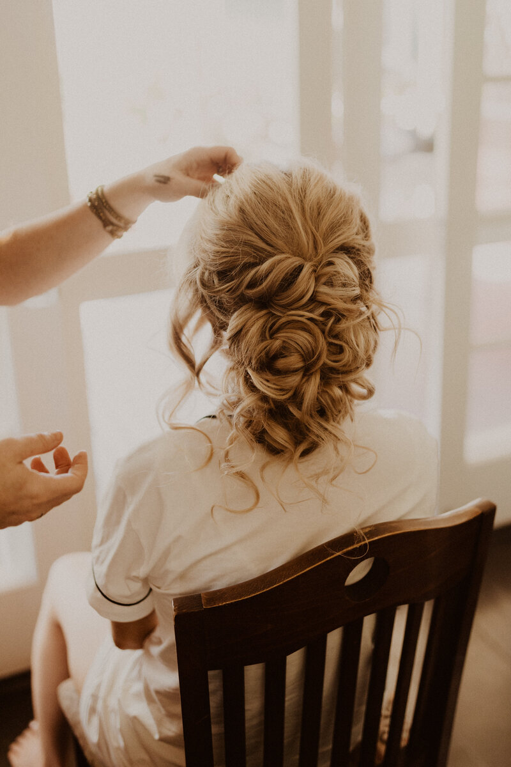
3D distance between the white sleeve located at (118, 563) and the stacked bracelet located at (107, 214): 419 mm
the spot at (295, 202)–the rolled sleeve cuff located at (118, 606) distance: 413 mm
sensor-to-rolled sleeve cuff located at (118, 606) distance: 906 mm
